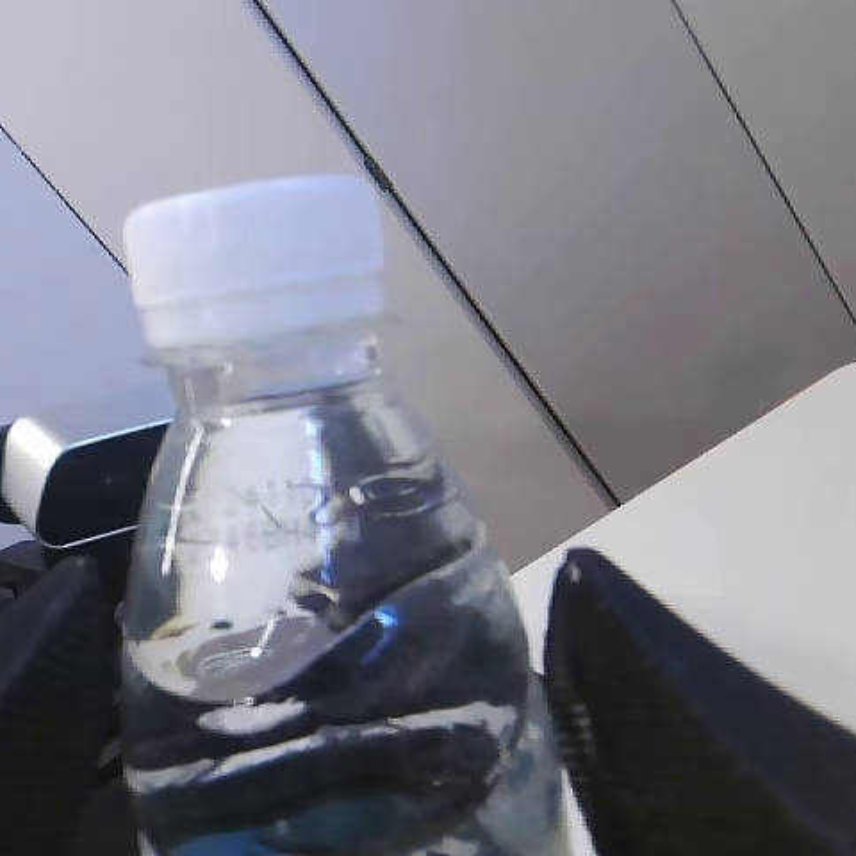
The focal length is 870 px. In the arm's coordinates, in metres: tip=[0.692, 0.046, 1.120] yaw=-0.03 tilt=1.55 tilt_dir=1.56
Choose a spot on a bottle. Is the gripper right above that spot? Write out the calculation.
Bottle: at (293, 537)
Going straight down, the gripper lands at: (322, 578)
Error right in the image ~ 0.007 m, ignoring height (the point only appears left of the landing spot because of the viewpoint)
Error up in the image ~ -0.015 m, ignoring height (the point only appears above the landing spot because of the viewpoint)
Image right, in the arm's axes = (cos(yaw), sin(yaw)) = (cos(-0.03), sin(-0.03)) = (1.000, -0.030)
Image up, in the arm's axes = (-sin(yaw), cos(yaw)) = (0.030, 1.000)
Move = error right * image right + error up * image up = 0.007 * (1.000, -0.030) + (-0.015) * (0.030, 1.000) = (0.007, -0.015) m
New position = tip + move = (0.692, 0.046) + (0.007, -0.015) = (0.699, 0.031) m
Length of the move = sqrt(0.007**2 + (-0.015)**2) = 0.017 m
Lined up (within 0.02 m)? 0.017 < 0.02, so yes
